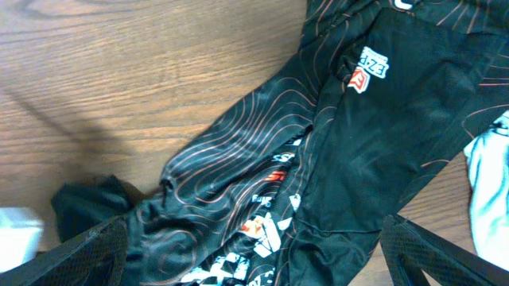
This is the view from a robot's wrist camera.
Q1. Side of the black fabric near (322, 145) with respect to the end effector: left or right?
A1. Should be right.

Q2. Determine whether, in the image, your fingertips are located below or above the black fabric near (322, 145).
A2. In the image, the fingertips are below the black fabric near (322, 145).

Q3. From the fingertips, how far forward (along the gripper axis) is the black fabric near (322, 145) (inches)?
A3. About 7.6in, forward only.

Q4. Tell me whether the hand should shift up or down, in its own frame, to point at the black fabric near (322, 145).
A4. Move the gripper down.

